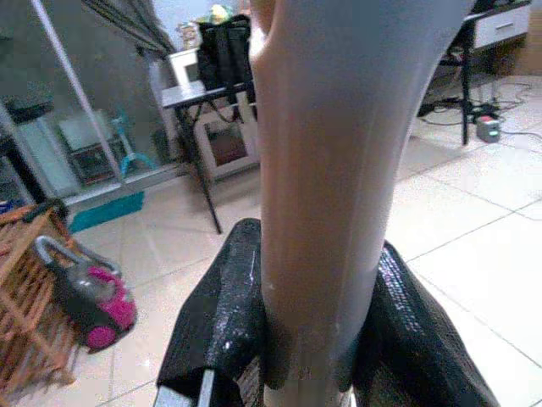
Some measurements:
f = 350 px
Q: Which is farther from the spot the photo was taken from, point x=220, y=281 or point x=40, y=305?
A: Point x=40, y=305 is further.
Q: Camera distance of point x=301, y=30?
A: Somewhere near 43 millimetres.
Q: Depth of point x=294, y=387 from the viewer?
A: 68 millimetres, roughly.
